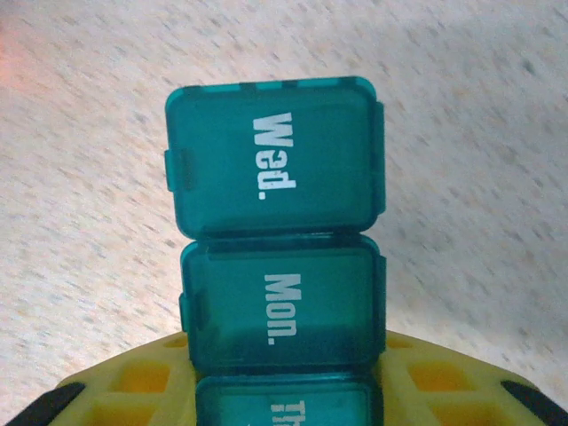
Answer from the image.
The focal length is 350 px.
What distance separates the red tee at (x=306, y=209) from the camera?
I don't see any red tee in this image.

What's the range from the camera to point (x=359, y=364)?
From the lens, point (x=359, y=364) is about 0.069 m away.

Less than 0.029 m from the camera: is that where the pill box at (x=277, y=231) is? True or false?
false

